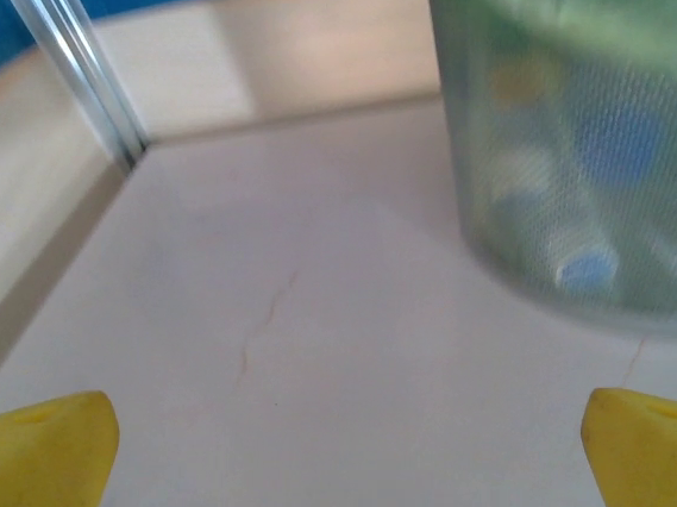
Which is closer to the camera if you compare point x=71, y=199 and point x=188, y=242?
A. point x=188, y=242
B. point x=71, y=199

A

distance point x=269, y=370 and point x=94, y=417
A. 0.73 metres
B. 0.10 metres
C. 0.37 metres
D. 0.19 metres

D

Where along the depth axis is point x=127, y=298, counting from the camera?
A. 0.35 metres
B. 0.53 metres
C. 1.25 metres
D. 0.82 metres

A

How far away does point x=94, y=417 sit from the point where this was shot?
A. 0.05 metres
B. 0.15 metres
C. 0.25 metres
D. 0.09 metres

D

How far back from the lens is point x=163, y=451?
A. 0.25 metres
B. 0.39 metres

A

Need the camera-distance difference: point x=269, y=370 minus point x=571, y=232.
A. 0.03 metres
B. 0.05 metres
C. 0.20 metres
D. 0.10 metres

B

